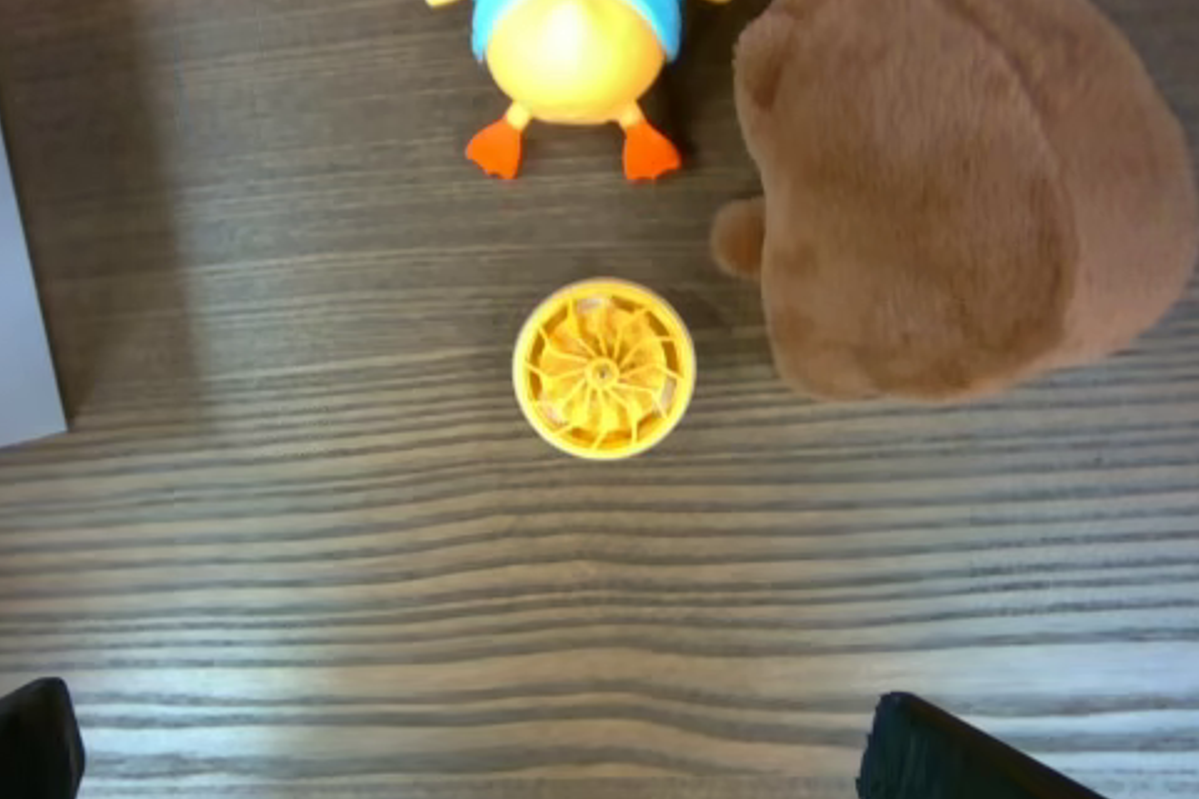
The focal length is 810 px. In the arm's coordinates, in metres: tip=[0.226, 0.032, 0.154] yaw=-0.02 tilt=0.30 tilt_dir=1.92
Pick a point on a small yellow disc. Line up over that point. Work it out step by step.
Small yellow disc: pixel (605, 357)
Spot straight below the gripper: (546, 457)
Gap right in the image ≈ 0.017 m
Gap up in the image ≈ 0.033 m
Image right, in the arm's axes = (cos(yaw), sin(yaw)) = (cos(-0.02), sin(-0.02)) = (1.000, -0.020)
Image up, in the arm's axes = (-sin(yaw), cos(yaw)) = (0.020, 1.000)
Move = gap right × image right + gap up × image up = 0.017 × (1.000, -0.020) + 0.033 × (0.020, 1.000) = (0.018, 0.033) m
New position = tip + move = (0.226, 0.032) + (0.018, 0.033) = (0.244, 0.065) m
Length of the move = √(0.018² + 0.033²) = 0.038 m
Already lined up (within 0.02 m)? 0.038 ≥ 0.02, so no
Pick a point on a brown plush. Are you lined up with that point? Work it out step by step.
Brown plush: pixel (966, 240)
Spot straight below the gripper: (546, 457)
Gap right in the image ≈ 0.088 m
Gap up in the image ≈ 0.062 m
Image right, in the arm's axes = (cos(yaw), sin(yaw)) = (cos(-0.02), sin(-0.02)) = (1.000, -0.020)
Image up, in the arm's axes = (-sin(yaw), cos(yaw)) = (0.020, 1.000)
Move = gap right × image right + gap up × image up = 0.088 × (1.000, -0.020) + 0.062 × (0.020, 1.000) = (0.089, 0.060) m
New position = tip + move = (0.226, 0.032) + (0.089, 0.060) = (0.315, 0.092) m
Length of the move = √(0.089² + 0.060²) = 0.107 m
Lined up (within 0.02 m)? 0.107 ≥ 0.02, so no
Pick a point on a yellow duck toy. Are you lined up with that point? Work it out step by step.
Yellow duck toy: pixel (573, 38)
Spot straight below the gripper: (546, 457)
Gap right in the image ≈ 0.007 m
Gap up in the image ≈ 0.113 m
Image right, in the arm's axes = (cos(yaw), sin(yaw)) = (cos(-0.02), sin(-0.02)) = (1.000, -0.020)
Image up, in the arm's axes = (-sin(yaw), cos(yaw)) = (0.020, 1.000)
Move = gap right × image right + gap up × image up = 0.007 × (1.000, -0.020) + 0.113 × (0.020, 1.000) = (0.009, 0.113) m
New position = tip + move = (0.226, 0.032) + (0.009, 0.113) = (0.235, 0.145) m
Length of the move = √(0.009² + 0.113²) = 0.113 m
Lined up (within 0.02 m)? 0.113 ≥ 0.02, so no
